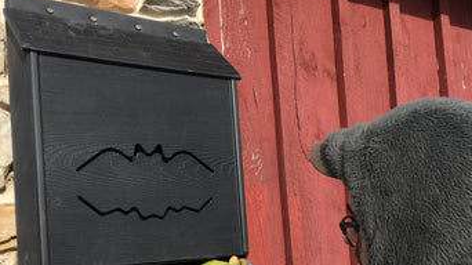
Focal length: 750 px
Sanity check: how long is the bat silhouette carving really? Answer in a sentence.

From one end to the other, the bat silhouette carving is roughly 0.8 ft.

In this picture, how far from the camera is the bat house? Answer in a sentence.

Relative to the camera, the bat house sits at a depth of 4.5 ft.

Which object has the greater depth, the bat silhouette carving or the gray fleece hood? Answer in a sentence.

Seen from the camera, of the bat silhouette carving and the gray fleece hood the further one is the bat silhouette carving.

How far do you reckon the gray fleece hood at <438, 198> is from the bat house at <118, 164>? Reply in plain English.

Straight-line distance, the gray fleece hood at <438, 198> to the bat house at <118, 164>: 1.9 ft.

